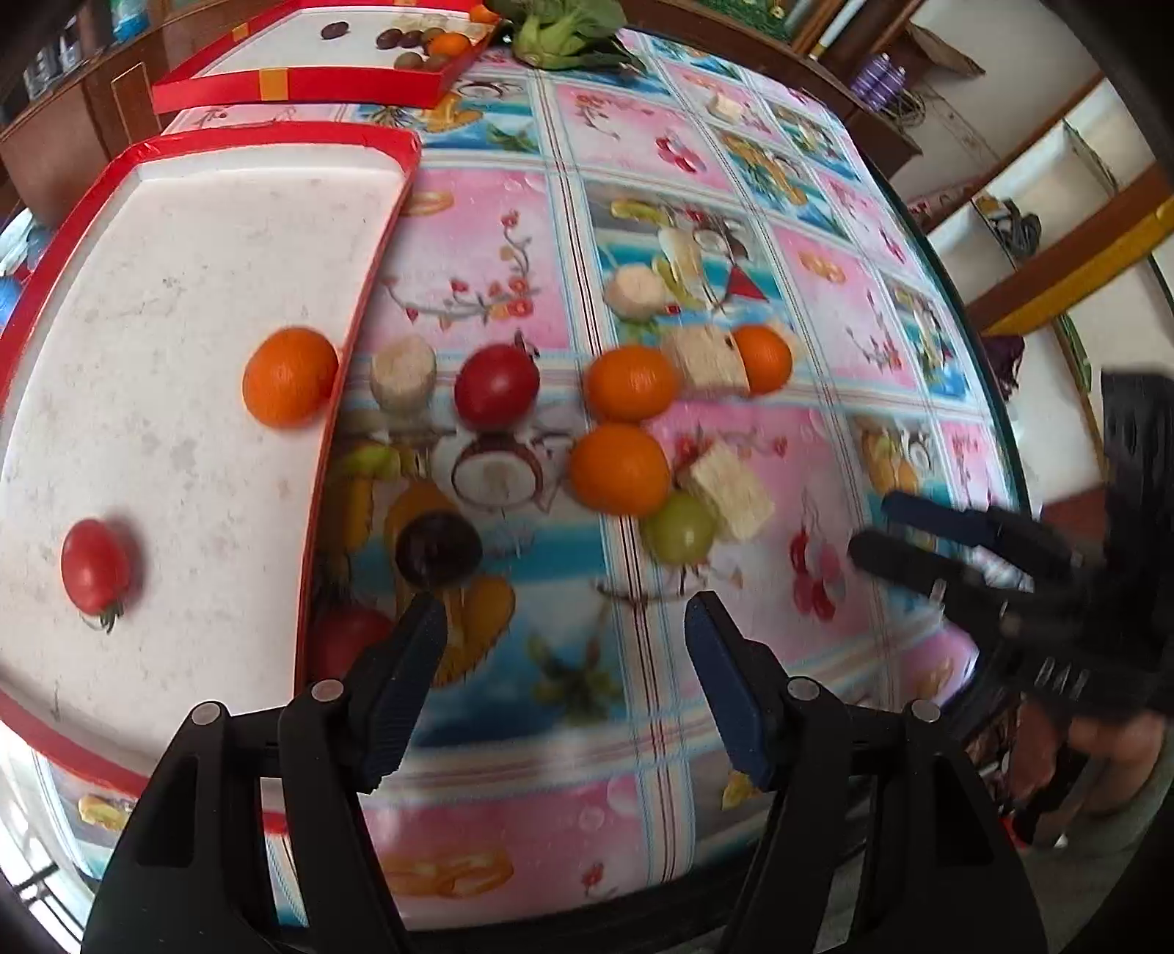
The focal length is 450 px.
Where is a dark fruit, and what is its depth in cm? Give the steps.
Pixel: (438, 548)
Opposite edges: (420, 516), (454, 584)
Apparent span = √((454 − 420)² + (584 − 516)²) = 76 px
Physical span ≈ 2.4 cm
Depth = focal length × physical span ÷ apparent span = 450 × 2.4 ÷ 76 = 14.2 cm
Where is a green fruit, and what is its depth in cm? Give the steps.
Pixel: (679, 534)
Opposite edges: (654, 558), (706, 509)
Apparent span = √((706 − 654)² + (558 − 509)²) = 71 px
Physical span ≈ 2.6 cm
Depth = focal length × physical span ÷ apparent span = 450 × 2.6 ÷ 71 = 16.5 cm
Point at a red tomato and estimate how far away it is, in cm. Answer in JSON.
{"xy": [344, 630], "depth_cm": 11.6}
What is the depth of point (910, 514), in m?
0.166
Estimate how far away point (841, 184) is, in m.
0.358
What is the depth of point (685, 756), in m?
0.151
